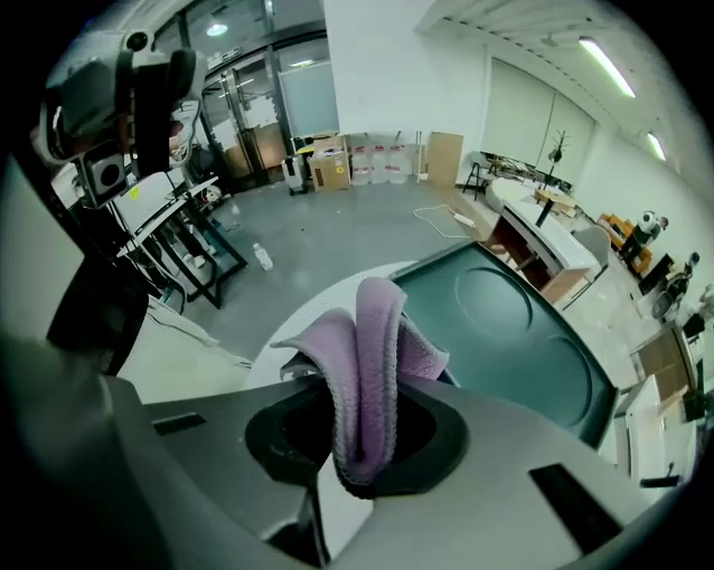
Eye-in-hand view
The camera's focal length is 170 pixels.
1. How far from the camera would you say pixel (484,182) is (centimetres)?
240cm
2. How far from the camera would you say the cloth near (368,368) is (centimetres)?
8cm
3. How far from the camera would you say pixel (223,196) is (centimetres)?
282cm
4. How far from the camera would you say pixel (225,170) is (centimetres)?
259cm
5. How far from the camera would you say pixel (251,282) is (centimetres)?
122cm
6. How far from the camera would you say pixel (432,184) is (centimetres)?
233cm
